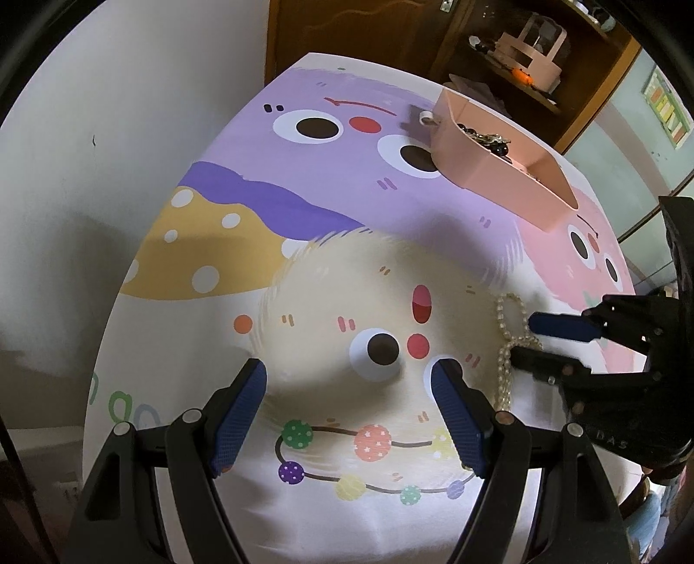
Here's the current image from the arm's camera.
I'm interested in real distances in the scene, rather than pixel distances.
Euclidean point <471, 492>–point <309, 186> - 23.4 centimeters
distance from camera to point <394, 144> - 22.6 centimeters
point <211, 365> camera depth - 12.3 centimeters
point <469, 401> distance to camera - 8.1 centimeters
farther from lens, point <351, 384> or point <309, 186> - point <309, 186>
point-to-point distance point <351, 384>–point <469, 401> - 6.7 centimeters
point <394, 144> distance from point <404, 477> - 26.7 centimeters
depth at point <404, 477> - 11.7 centimeters
